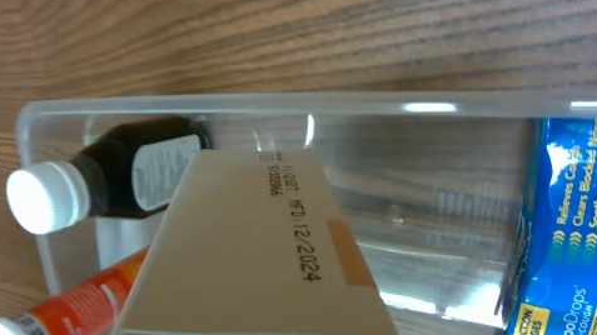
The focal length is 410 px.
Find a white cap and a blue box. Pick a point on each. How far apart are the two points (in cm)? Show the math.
White cap: pixel (45, 186), depth ≈ 16.9 cm
Blue box: pixel (582, 291), depth ≈ 15.2 cm
Gap in the image plane ≈ 21.6 cm
Depth gap = 16.9 − 15.2 = 1.7 cm
Total distance = √(gap in the image plane² + depth gap²) = √(21.6² + 1.7²) = 21.7 cm
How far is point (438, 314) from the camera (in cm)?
22.2
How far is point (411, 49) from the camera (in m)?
0.192
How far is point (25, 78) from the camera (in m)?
0.328
